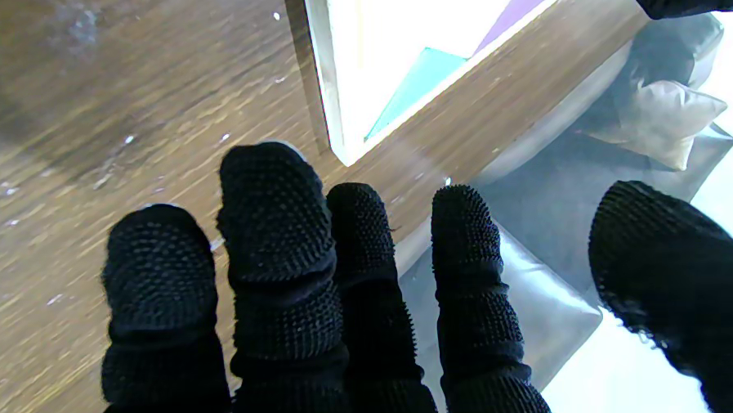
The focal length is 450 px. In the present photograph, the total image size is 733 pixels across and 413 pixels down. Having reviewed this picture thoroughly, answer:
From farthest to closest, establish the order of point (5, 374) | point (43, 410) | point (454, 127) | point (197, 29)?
1. point (454, 127)
2. point (43, 410)
3. point (5, 374)
4. point (197, 29)

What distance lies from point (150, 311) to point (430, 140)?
10.14 inches

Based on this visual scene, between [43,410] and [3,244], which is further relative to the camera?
[43,410]

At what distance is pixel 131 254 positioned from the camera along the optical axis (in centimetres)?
7.1

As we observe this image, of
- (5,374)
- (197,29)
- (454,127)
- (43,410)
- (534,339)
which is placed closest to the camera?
(197,29)

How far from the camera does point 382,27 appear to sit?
152 mm

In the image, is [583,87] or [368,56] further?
[583,87]

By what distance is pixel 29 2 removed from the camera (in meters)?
0.081

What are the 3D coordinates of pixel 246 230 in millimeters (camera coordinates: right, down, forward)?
(-19, 4, 69)

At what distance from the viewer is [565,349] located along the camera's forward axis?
0.469 meters

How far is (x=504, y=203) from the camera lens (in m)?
0.538

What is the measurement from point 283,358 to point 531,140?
1.852 feet

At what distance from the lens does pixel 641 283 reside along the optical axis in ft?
0.226

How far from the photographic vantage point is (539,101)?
0.487 metres

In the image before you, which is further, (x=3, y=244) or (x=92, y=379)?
(x=92, y=379)

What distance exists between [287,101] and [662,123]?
26.14 inches

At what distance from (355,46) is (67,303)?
0.422ft

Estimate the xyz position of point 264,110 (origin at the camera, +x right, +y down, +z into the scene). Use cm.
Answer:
(-3.5, -3.2, 15.3)

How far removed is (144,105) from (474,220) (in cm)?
9.0

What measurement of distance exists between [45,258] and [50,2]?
0.075 meters

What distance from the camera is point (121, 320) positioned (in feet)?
0.242

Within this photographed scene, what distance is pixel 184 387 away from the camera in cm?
7.7

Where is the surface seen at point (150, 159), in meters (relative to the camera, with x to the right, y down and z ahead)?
(-0.063, -0.013, 0.130)
